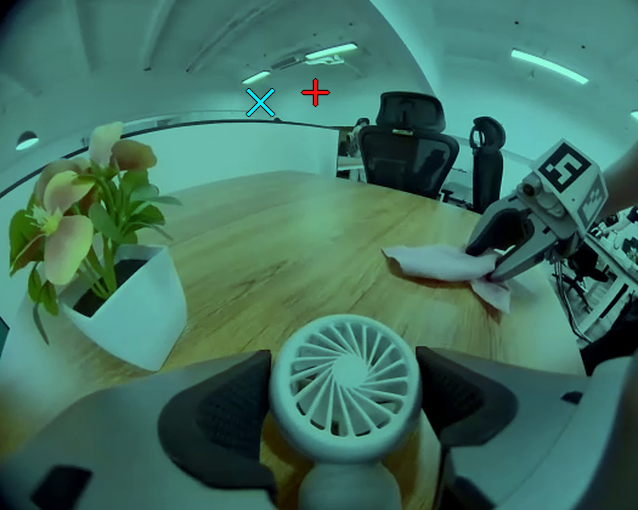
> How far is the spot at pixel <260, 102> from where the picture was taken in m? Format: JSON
{"answer_m": 5.158}
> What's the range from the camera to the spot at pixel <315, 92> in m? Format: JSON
{"answer_m": 4.159}
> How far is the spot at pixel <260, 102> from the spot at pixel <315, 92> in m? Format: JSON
{"answer_m": 2.213}
